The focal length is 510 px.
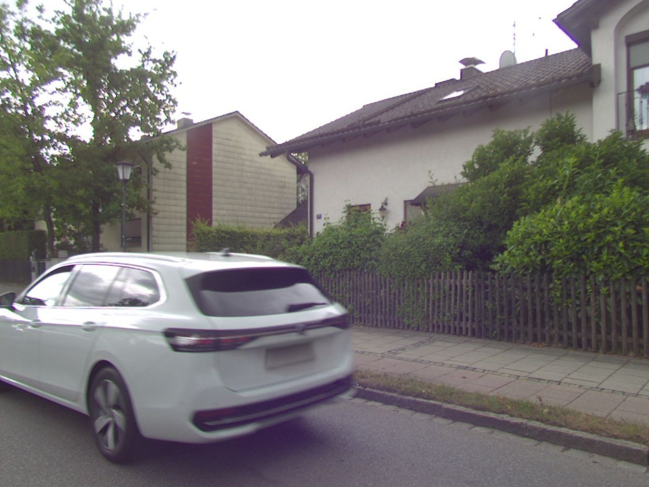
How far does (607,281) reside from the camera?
6.64m

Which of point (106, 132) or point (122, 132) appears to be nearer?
point (122, 132)

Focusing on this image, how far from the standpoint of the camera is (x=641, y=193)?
6844mm

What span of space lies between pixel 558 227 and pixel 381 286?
15.8ft

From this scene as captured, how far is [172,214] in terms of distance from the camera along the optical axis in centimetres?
2434

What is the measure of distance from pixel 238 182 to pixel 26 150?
10422mm

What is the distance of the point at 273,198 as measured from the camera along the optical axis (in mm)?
29011

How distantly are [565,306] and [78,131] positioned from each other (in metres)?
17.4

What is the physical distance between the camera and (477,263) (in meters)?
8.58

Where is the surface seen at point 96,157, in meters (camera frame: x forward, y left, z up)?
(20.29, 9.14, 3.33)

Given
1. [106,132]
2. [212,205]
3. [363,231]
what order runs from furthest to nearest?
[212,205]
[106,132]
[363,231]

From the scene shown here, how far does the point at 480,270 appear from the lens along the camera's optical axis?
28.2ft

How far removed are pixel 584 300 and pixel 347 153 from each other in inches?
382

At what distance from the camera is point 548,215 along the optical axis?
7.41 m

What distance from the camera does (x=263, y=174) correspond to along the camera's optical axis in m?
28.5

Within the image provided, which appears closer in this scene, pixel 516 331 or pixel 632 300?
pixel 632 300

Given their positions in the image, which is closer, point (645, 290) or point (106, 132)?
point (645, 290)

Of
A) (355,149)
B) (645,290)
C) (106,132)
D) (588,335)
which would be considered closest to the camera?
(645,290)

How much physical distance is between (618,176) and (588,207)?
1.53 meters

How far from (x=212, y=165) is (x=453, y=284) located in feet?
65.7

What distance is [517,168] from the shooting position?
27.6 feet

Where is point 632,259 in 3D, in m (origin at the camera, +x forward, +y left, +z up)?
(6.46, -3.93, -0.20)

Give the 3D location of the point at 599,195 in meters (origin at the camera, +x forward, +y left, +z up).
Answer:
(7.12, -3.86, 0.66)
